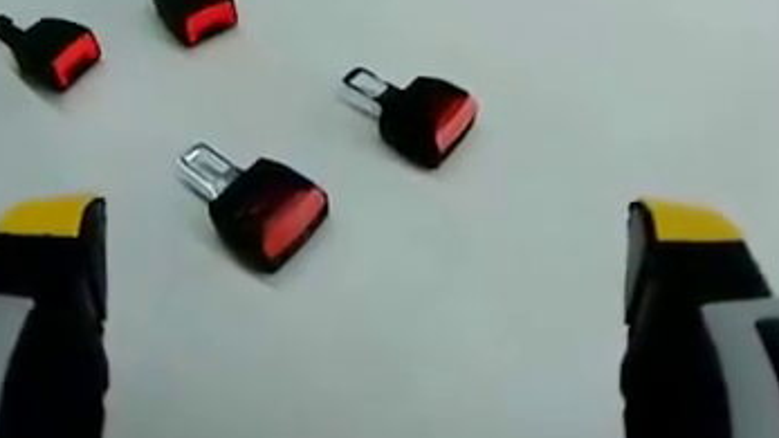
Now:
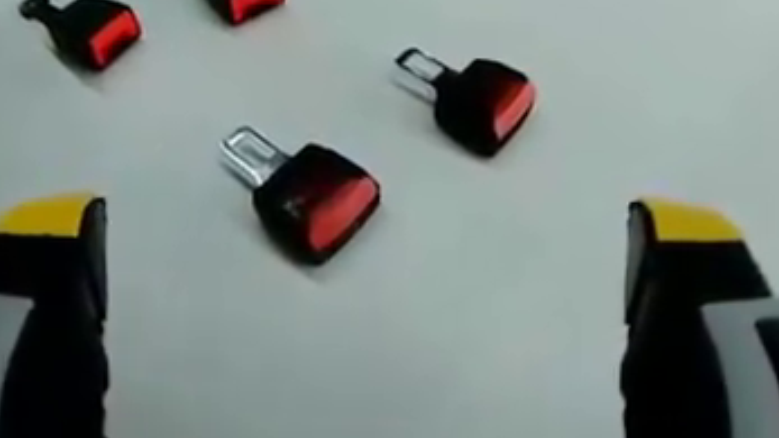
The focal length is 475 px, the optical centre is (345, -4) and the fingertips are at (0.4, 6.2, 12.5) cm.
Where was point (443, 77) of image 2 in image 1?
[387, 94]
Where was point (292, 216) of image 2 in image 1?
[246, 226]
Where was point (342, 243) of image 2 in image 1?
[293, 252]
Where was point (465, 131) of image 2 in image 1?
[409, 144]
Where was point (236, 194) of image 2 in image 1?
[194, 206]
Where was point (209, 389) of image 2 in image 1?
[175, 390]
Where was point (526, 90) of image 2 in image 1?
[467, 105]
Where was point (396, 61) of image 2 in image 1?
[343, 80]
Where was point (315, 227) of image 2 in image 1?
[268, 237]
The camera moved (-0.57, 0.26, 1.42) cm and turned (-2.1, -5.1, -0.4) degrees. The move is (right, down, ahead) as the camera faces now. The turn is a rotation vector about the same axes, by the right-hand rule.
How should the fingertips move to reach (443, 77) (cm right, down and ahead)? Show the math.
In image 1: (387, 94)
Lens distortion: too large to triangulate
Estimated depth ≈ 28.2 cm
Right of the camera ≈ 6.0 cm
Down from the camera ≈ 4.9 cm
From the fingertips = (right, down, depth) - fingertips = (6.0, 4.9, 28.2) - (0.4, 6.2, 12.5) = (5.6, -1.3, 15.7) cm
If I closed now, would that point be between the fingertips? no
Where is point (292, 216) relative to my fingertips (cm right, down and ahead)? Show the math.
In image 1: (246, 226)
Lens distortion: too large to triangulate
Estimated depth ≈ 19.9 cm
Right of the camera ≈ -2.4 cm
Down from the camera ≈ 10.0 cm
From the fingertips = (right, down, depth) - fingertips = (-2.4, 10.0, 19.9) - (0.4, 6.2, 12.5) = (-2.8, 3.8, 7.4) cm
If I closed now, would that point be between the fingertips? no
